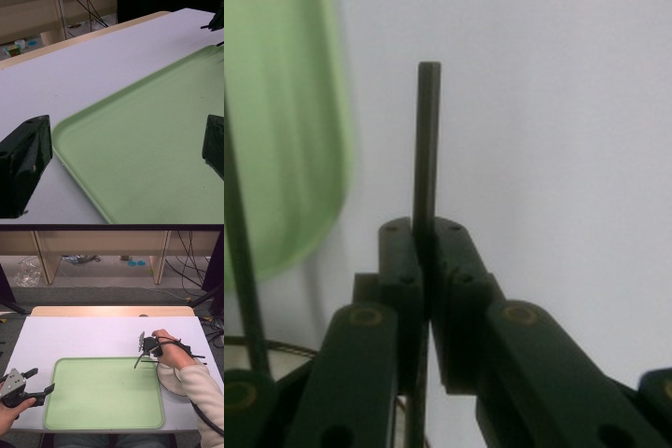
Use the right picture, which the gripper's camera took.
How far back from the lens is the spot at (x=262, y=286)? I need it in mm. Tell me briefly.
The depth of the spot at (x=262, y=286) is 118 mm.
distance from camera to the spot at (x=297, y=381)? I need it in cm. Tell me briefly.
The spot at (x=297, y=381) has a depth from the camera of 5.9 cm.
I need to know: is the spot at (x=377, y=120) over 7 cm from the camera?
yes
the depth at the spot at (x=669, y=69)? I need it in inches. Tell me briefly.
The range from the camera to the spot at (x=669, y=69) is 8.1 in.
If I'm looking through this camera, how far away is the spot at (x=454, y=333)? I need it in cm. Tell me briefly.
The distance between the lens and the spot at (x=454, y=333) is 7.7 cm.
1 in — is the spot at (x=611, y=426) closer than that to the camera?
no
